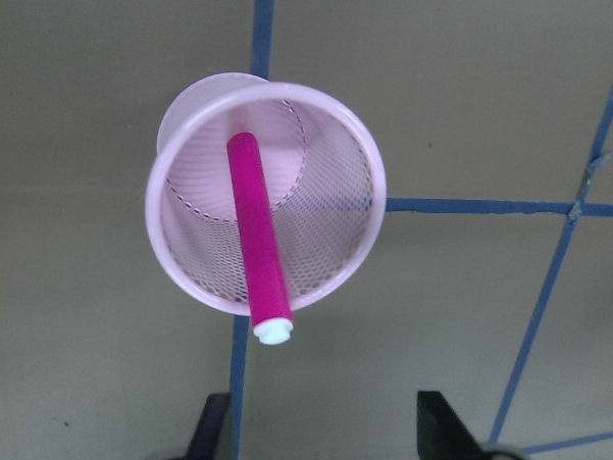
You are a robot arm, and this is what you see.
how far left right up down to get on the pink pen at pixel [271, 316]
Answer: Left 17 millimeters, then up 36 millimeters.
